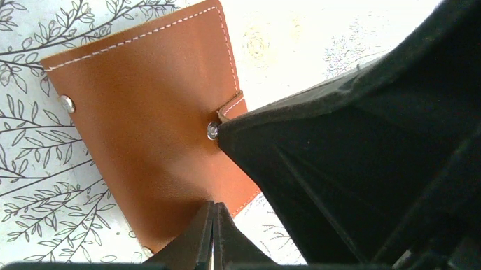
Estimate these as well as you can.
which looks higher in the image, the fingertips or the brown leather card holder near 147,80 The brown leather card holder near 147,80.
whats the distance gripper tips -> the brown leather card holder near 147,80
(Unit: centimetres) 6.8 cm.
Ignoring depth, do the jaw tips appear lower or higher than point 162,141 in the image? Lower.
